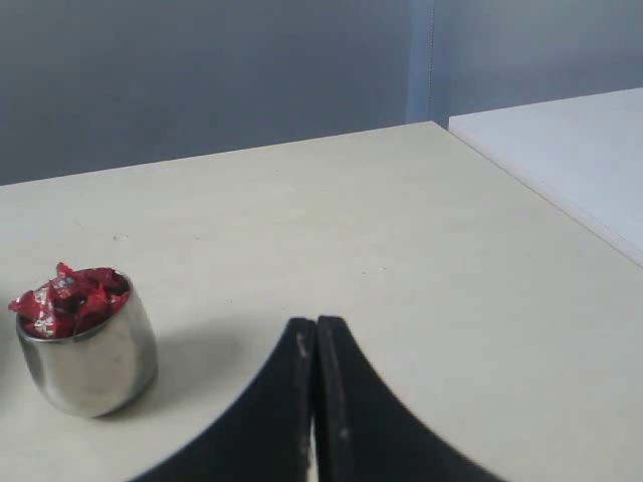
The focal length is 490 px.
In this picture, how far from the camera is the spot at (464, 379)? In cm, please. Just the number.
33.8
Can you see whether the small steel cup at pixel (96, 367) or the spot at (543, 260) is farther from the camera?
spot at (543, 260)
What's the distance between the small steel cup at pixel (96, 367) and the spot at (109, 425)? In cm, please. Just the number.
4.6
Given the spot at (109, 425) and the spot at (398, 142), return the one closer to the camera.
spot at (109, 425)
I need to know if the spot at (169, 87) is closer than 30 cm to the camera. Write 1 for yes and 0 for no.
0
